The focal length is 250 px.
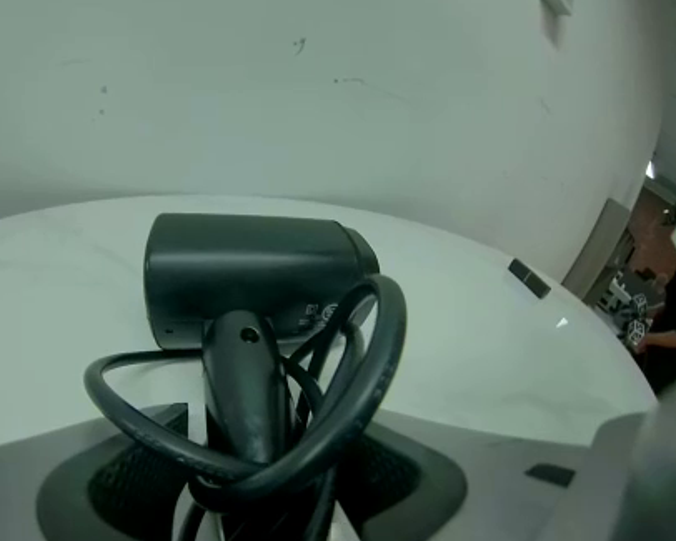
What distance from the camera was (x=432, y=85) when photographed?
0.368 m

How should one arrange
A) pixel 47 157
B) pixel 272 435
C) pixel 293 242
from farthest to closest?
pixel 47 157 > pixel 293 242 > pixel 272 435

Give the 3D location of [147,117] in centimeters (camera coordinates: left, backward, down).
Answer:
(22.3, -22.8, -20.1)

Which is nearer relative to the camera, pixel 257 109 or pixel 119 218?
pixel 119 218

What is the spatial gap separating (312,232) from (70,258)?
0.714ft

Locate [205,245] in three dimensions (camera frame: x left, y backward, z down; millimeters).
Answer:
(58, -101, -12)

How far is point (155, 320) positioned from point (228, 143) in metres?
0.286

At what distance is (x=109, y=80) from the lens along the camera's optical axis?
179mm

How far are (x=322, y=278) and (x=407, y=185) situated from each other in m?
0.392

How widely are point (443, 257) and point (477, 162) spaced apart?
273 millimetres

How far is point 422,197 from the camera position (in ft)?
1.597

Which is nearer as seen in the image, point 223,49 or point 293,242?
point 293,242

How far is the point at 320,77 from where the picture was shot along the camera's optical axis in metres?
0.298

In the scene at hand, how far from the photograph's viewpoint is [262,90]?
0.277 m

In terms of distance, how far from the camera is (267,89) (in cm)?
27.8

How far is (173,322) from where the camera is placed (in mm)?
100

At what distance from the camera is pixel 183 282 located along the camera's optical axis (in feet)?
0.314

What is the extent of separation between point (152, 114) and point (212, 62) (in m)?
0.099

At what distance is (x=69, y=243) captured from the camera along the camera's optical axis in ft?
0.496

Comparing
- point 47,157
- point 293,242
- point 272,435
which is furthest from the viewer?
point 47,157

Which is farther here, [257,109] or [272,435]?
[257,109]

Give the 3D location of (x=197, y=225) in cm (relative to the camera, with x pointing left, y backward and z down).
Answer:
(6.5, -10.5, -2.2)

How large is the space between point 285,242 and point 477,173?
0.545 meters
